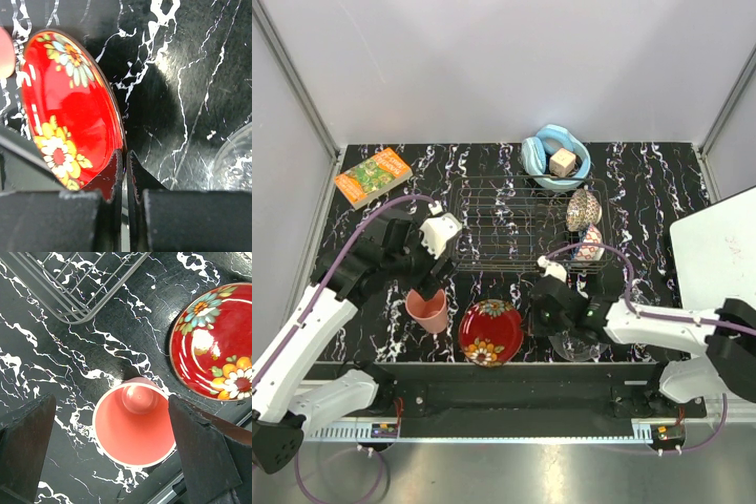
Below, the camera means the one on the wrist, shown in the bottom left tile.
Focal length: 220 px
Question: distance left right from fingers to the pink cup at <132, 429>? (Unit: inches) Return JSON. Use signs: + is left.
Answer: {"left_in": -0.9}

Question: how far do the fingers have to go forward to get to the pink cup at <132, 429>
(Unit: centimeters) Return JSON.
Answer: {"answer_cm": 4.7}

